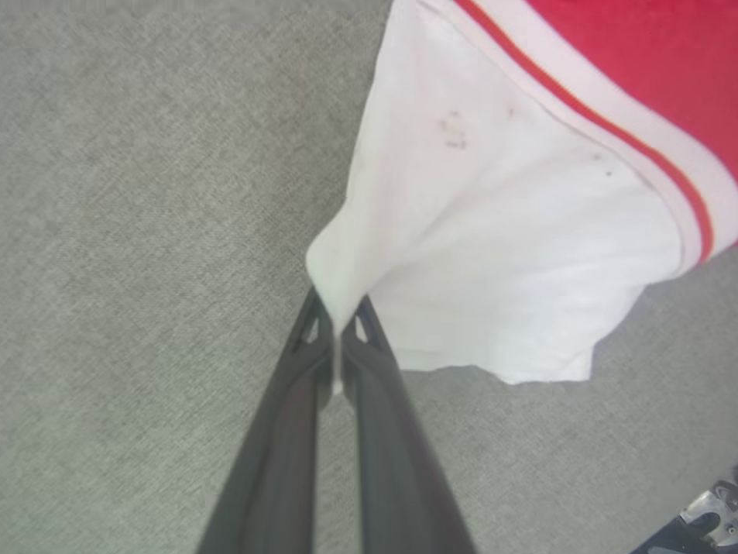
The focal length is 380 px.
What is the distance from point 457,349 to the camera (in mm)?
140

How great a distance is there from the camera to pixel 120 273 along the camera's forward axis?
0.13m

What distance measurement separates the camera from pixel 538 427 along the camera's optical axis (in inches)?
5.87

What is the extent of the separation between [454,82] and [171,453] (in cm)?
17.1

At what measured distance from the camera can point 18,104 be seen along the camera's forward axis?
127 mm

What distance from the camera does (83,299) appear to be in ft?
0.44

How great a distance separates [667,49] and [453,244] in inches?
3.95

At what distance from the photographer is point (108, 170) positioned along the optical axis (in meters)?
0.13

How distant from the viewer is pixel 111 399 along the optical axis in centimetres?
13.9

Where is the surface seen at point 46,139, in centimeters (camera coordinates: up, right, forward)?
(5.1, -11.8, 12.8)

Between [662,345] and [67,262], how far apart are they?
0.23m

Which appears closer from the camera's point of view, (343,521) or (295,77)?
(295,77)

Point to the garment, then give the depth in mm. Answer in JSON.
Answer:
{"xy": [501, 232], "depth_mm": 129}

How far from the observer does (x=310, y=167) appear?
12.9 cm

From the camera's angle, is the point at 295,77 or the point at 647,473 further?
the point at 647,473

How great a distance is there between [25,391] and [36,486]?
4.1cm

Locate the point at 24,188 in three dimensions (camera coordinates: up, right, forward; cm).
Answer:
(3.3, -12.8, 13.0)
